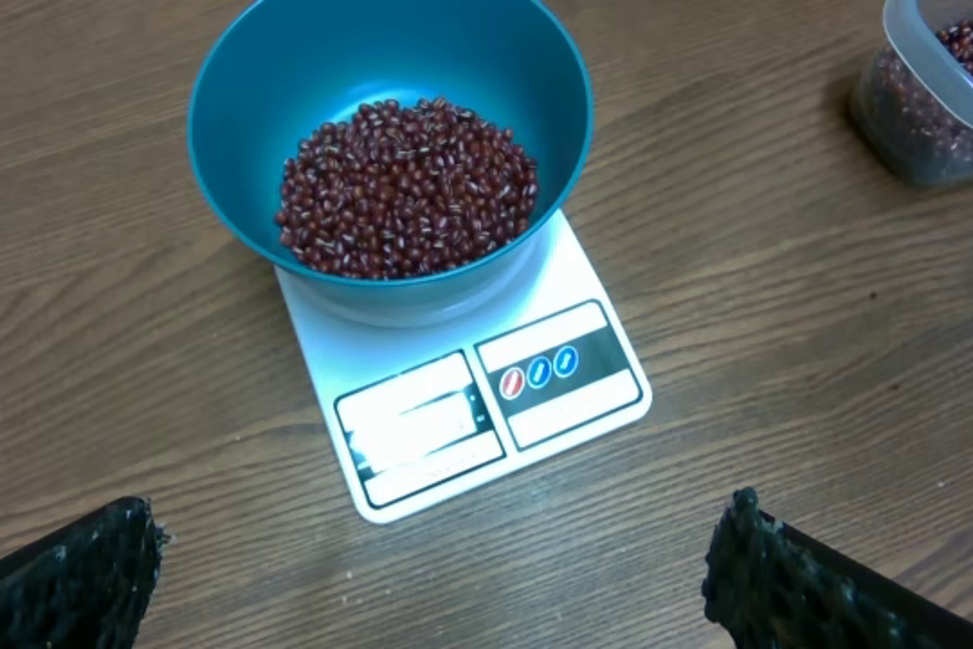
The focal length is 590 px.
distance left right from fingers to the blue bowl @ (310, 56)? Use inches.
Best guess: 2.6 in to the left.
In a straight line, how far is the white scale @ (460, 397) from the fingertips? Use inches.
7.4 in from the fingertips.
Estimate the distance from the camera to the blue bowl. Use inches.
About 11.5 in.
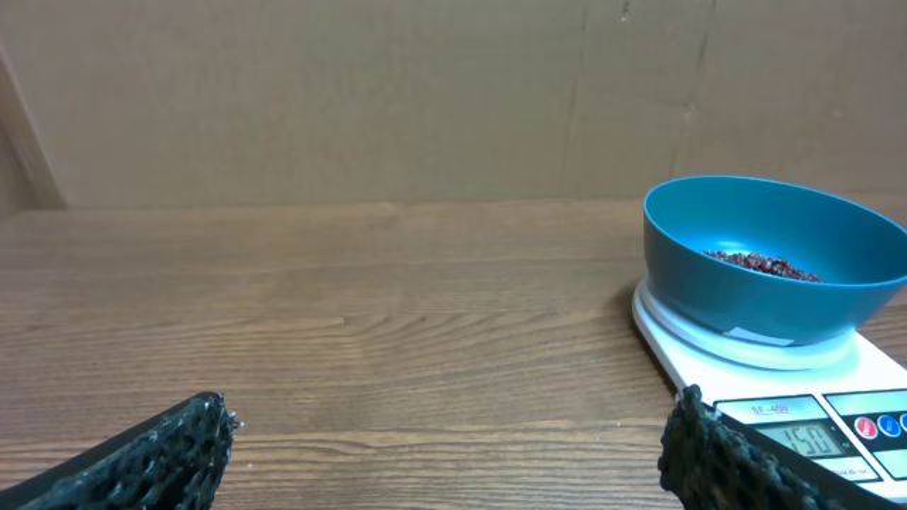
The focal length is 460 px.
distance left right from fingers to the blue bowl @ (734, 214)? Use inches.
Best guess: 9.6 in to the right.
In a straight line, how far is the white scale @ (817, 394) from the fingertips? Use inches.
12.1 in from the fingertips.
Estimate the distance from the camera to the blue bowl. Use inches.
About 15.8 in.
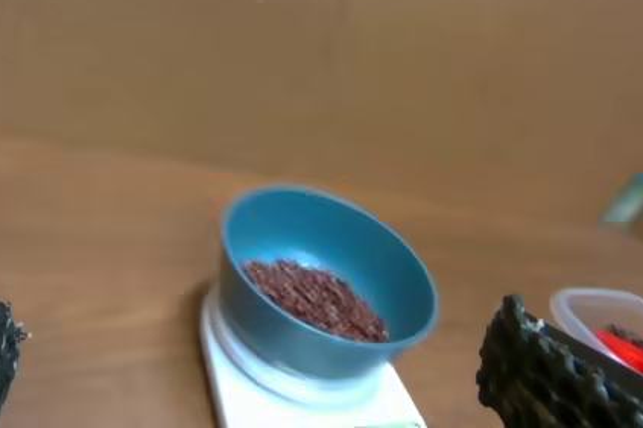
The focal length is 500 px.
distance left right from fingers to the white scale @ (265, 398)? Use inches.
Best guess: 0.2 in to the right.
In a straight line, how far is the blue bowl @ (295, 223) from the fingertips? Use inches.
13.9 in from the fingertips.
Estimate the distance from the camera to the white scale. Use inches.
About 13.2 in.
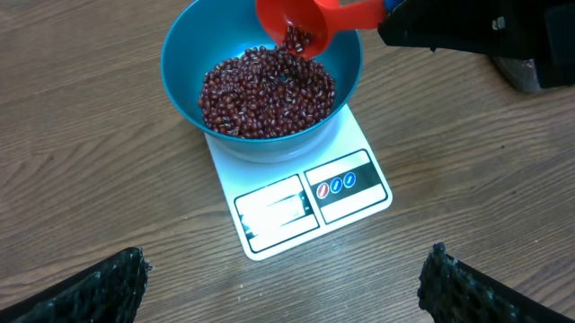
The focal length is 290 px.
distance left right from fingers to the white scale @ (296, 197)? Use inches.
Best guess: 0.3 in to the right.
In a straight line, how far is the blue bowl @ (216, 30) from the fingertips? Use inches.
10.4 in from the fingertips.
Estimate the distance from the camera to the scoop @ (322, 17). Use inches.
About 8.3 in.
